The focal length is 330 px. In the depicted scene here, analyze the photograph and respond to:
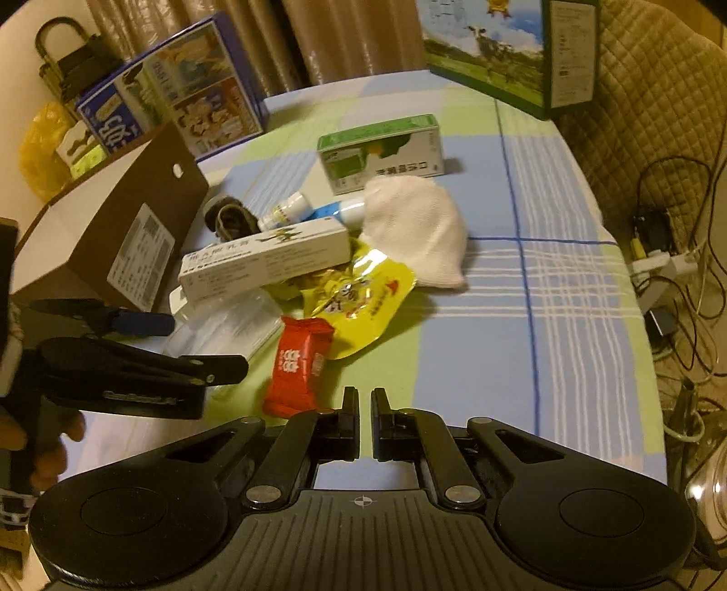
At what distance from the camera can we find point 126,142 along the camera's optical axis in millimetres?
412

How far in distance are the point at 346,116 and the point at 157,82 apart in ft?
0.990

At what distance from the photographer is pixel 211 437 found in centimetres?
8.0

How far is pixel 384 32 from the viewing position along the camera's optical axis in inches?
42.03

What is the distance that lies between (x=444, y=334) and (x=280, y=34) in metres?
1.593

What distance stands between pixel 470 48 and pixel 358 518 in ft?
1.773

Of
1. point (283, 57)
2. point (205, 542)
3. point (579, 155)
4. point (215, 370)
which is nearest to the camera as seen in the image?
point (205, 542)

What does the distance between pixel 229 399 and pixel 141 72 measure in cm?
48.9

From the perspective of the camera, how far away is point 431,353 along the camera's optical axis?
0.700ft

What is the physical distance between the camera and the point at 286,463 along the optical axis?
6.8 centimetres

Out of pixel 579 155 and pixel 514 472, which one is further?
pixel 579 155

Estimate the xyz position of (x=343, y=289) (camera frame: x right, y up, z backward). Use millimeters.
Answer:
(-13, 17, -235)

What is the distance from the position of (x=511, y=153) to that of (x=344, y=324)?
0.261 meters

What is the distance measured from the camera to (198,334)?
27.1 centimetres

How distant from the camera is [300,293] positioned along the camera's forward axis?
9.91 inches

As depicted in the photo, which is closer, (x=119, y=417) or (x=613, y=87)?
(x=119, y=417)

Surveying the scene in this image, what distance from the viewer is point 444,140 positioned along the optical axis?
349 mm

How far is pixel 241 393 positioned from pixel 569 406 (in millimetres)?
217

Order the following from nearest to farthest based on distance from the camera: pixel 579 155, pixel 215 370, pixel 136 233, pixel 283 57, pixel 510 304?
pixel 215 370
pixel 510 304
pixel 136 233
pixel 579 155
pixel 283 57

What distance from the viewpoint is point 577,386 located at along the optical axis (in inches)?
6.85

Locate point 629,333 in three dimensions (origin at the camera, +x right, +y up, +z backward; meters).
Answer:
(0.182, -0.013, -0.180)

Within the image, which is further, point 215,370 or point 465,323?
point 465,323

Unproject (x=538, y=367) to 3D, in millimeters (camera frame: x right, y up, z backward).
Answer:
(108, -33, -188)
